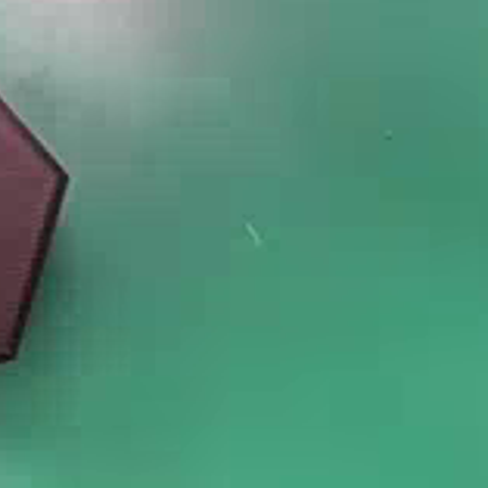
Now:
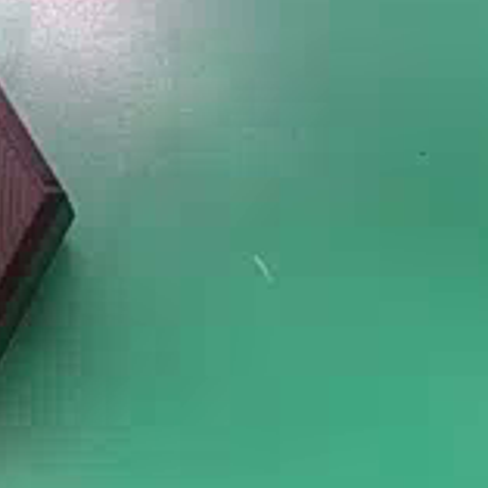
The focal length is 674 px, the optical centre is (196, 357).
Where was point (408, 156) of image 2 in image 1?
[377, 140]
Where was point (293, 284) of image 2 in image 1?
[278, 247]
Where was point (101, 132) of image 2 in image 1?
[118, 114]
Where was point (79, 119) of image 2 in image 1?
[100, 103]
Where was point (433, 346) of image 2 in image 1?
[395, 303]
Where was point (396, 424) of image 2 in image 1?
[362, 368]
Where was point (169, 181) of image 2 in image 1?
[175, 158]
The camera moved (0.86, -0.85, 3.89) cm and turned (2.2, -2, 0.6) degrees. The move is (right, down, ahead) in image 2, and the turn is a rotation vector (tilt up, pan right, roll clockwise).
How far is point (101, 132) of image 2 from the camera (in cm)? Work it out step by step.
Match in image 1: (118, 114)
Lens distortion: small
Without the rotation = (118, 114) rotated by (-2.2, 2, -0.6) degrees = (140, 144)
Disparity in x = 140 - 101 = 39 px
Pixels from centre = 140 - 196 = -56 px
Depth = (focal length · move right - pixels from centre · move ahead) / disparity = (674 · 0.86 - (-56) · 3.89) / 39 = (579.64 - (-217.84)) / 39 = 797.48 / 39 = 20.4 cm
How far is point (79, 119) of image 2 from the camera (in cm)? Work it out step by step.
Match in image 1: (100, 103)
Lens distortion: small
Without the rotation = (100, 103) rotated by (-2.2, 2, -0.6) degrees = (123, 134)
Disparity in x = 123 - 79 = 44 px
Pixels from centre = 123 - 196 = -73 px
Depth = (focal length · move right - pixels from centre · move ahead) / disparity = (674 · 0.86 - (-73) · 3.89) / 44 = (579.64 - (-283.97)) / 44 = 863.61 / 44 = 19.6 cm
